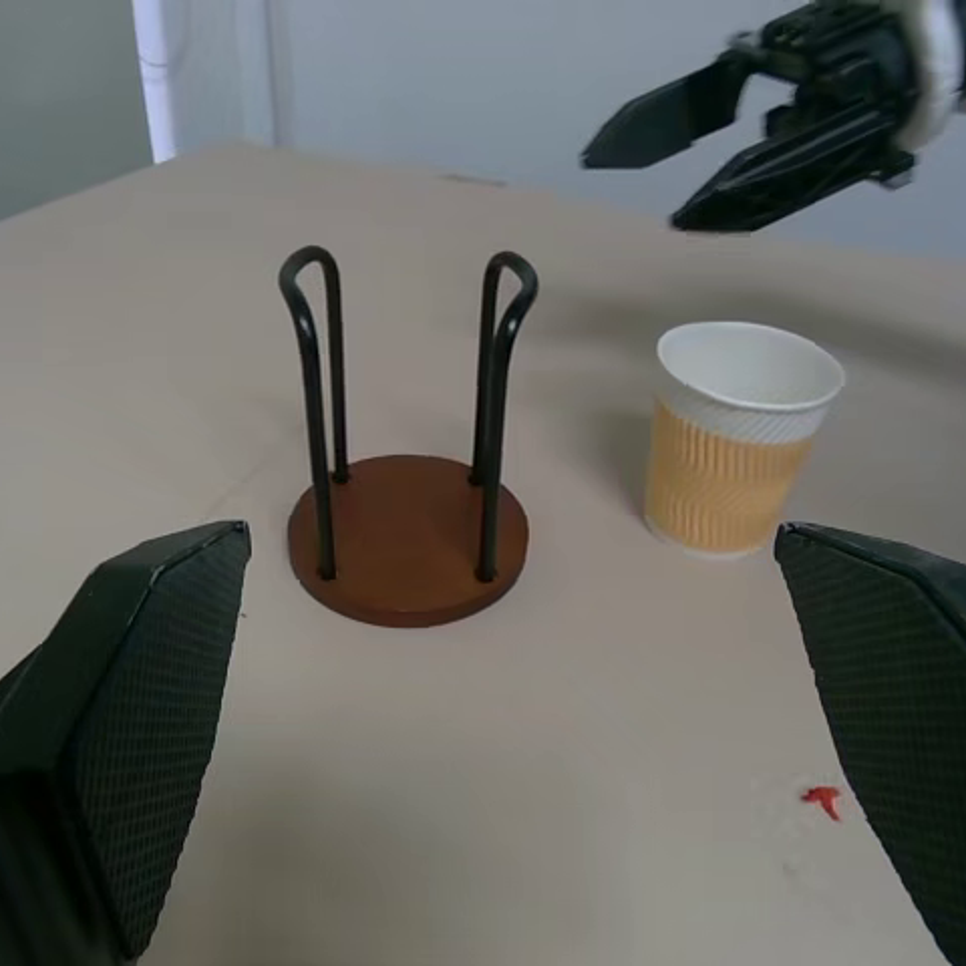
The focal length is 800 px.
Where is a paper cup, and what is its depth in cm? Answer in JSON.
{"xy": [731, 421], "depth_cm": 29.5}
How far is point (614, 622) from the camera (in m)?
0.315
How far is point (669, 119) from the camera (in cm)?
33.6
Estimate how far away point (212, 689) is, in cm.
8.8
